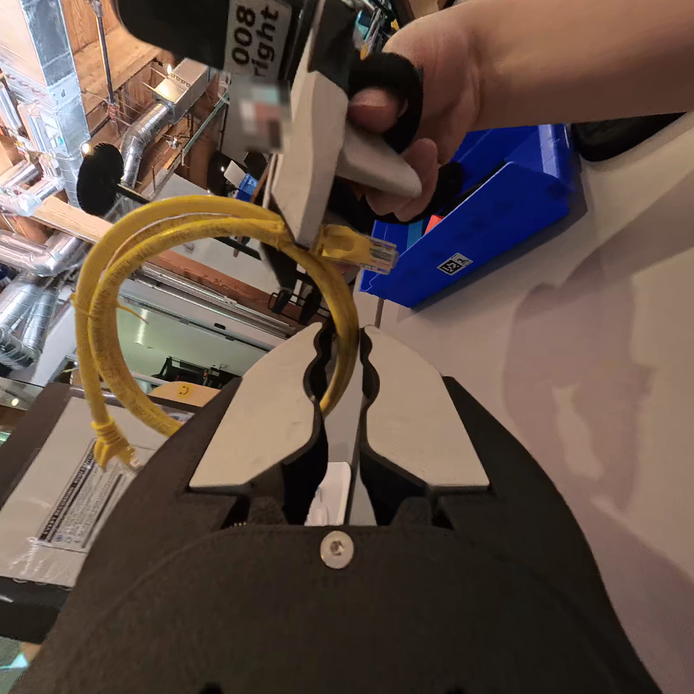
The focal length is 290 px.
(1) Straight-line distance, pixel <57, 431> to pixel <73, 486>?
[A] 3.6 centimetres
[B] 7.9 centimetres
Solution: [B]
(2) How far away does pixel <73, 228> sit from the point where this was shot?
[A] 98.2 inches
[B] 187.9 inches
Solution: [A]
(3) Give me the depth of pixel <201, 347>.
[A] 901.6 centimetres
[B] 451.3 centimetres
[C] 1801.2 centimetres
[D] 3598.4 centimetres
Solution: [B]
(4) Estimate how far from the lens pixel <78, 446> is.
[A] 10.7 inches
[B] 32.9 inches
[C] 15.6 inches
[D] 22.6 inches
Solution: [C]
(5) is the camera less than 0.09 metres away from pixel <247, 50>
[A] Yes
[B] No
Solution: [B]
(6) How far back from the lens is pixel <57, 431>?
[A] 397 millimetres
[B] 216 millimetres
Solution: [A]
